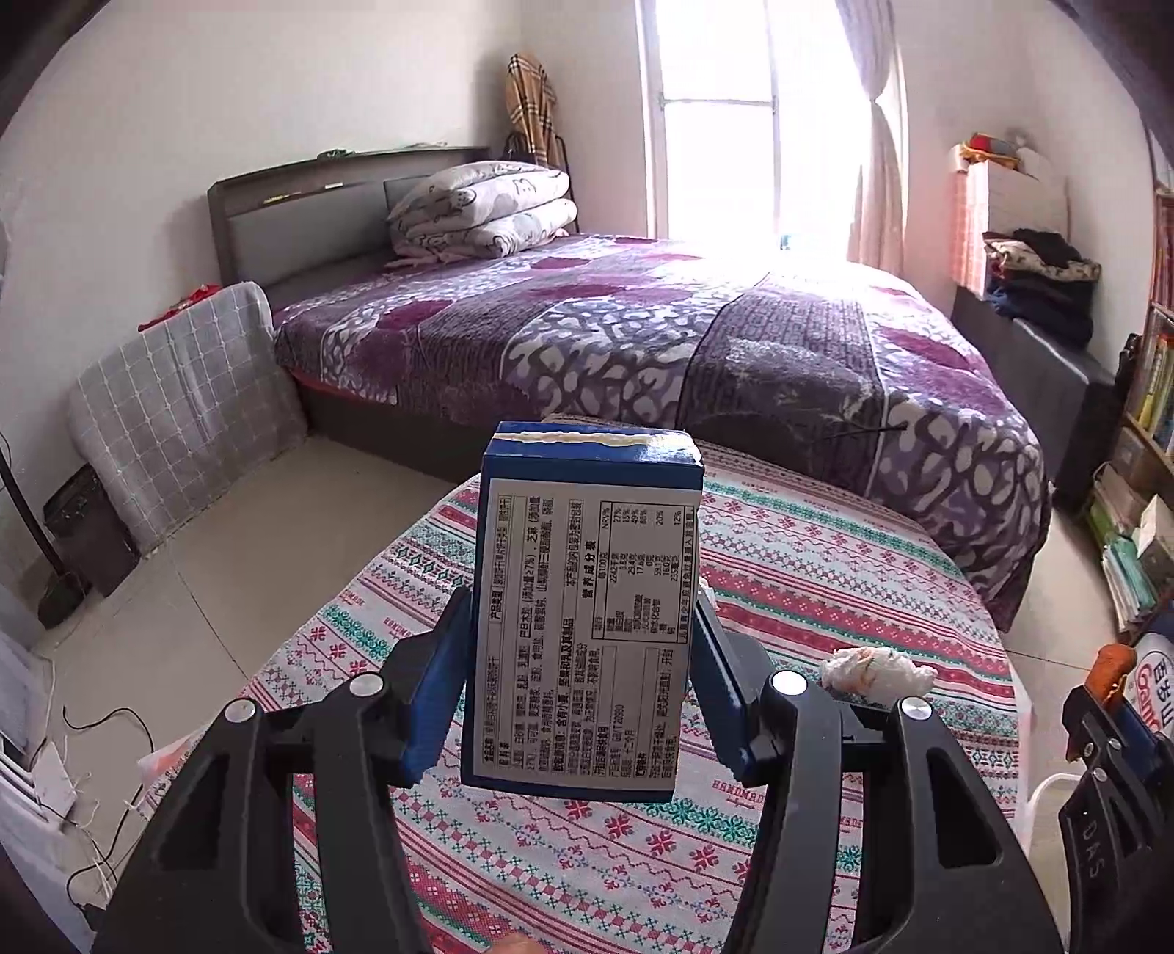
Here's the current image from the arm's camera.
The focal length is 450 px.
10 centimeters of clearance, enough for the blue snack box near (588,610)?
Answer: yep
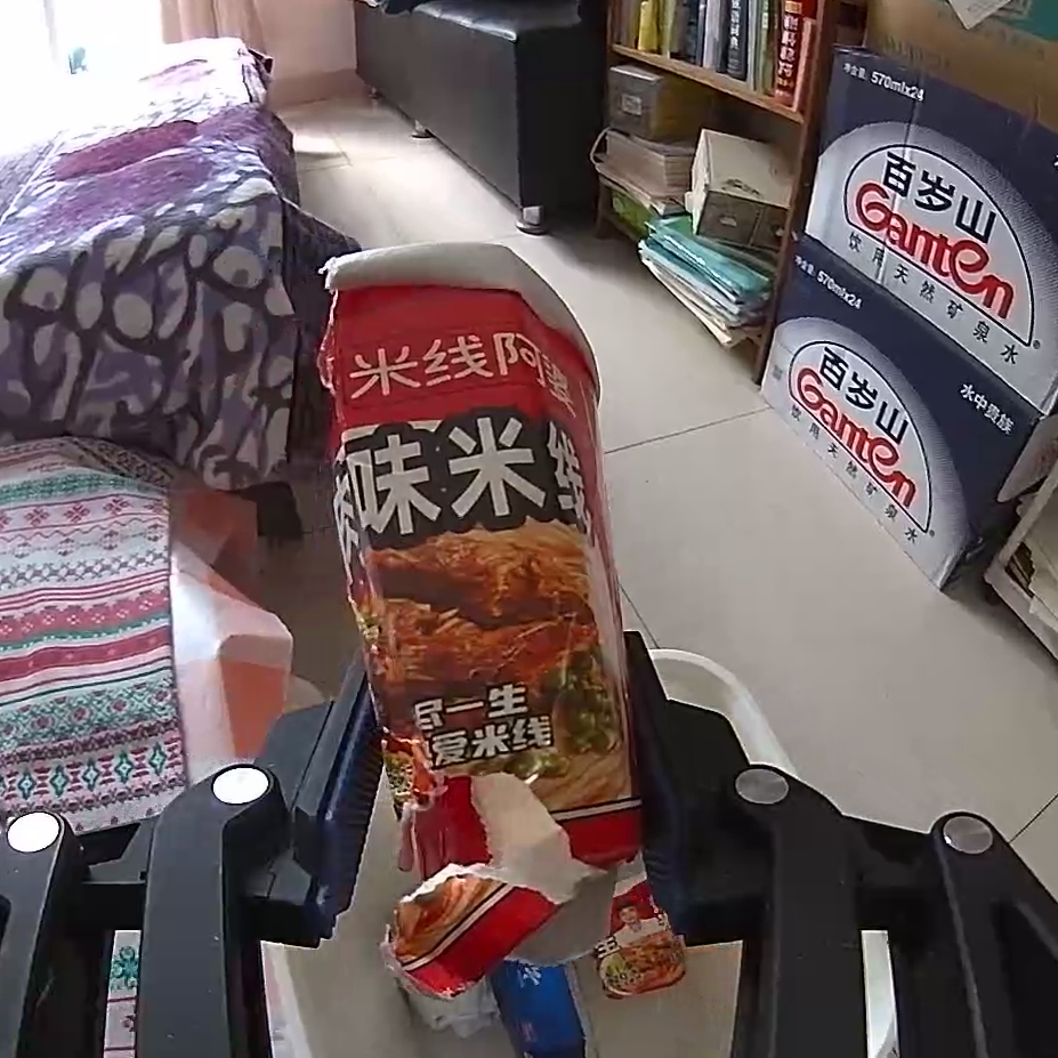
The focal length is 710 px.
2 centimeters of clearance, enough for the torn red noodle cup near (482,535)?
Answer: nope
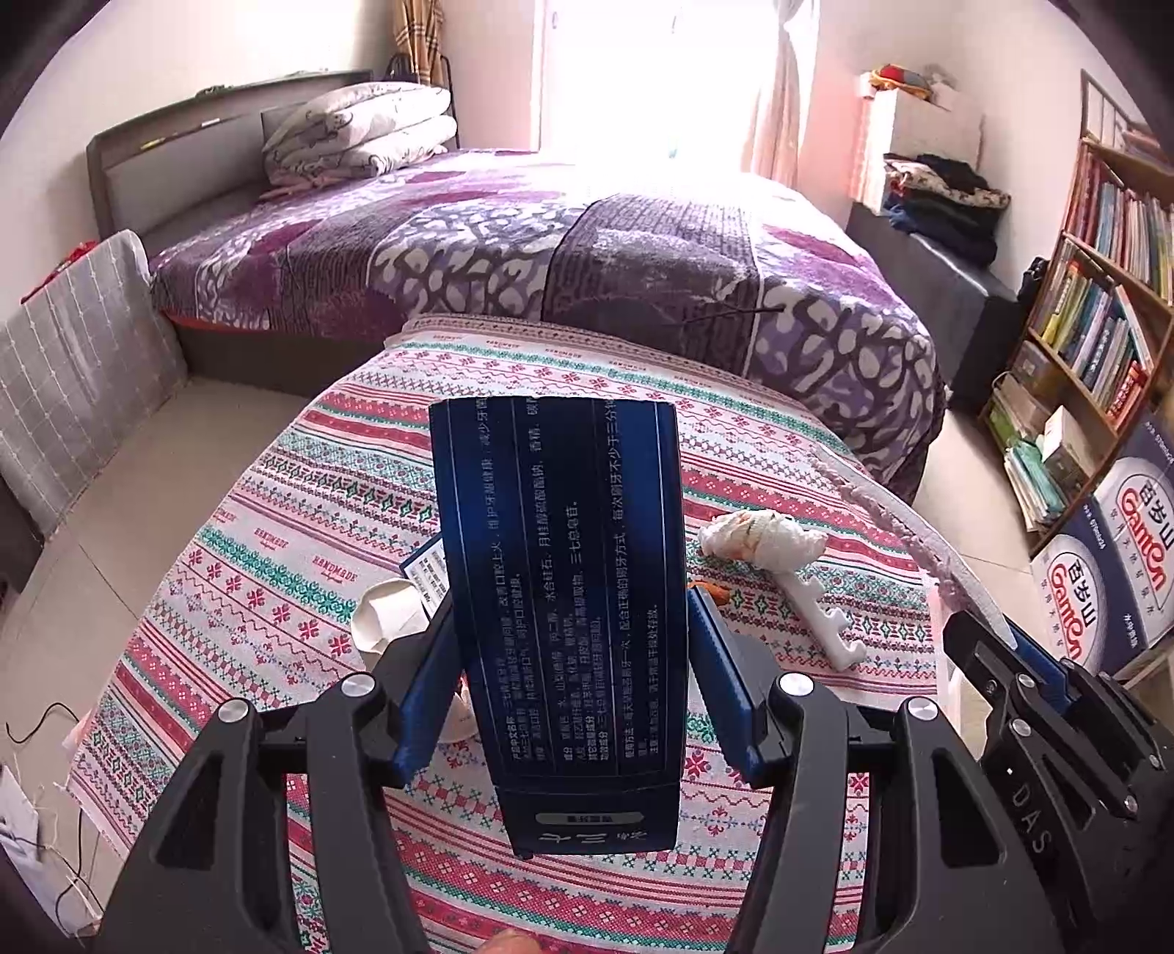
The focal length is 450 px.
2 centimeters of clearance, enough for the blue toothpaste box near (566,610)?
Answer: nope
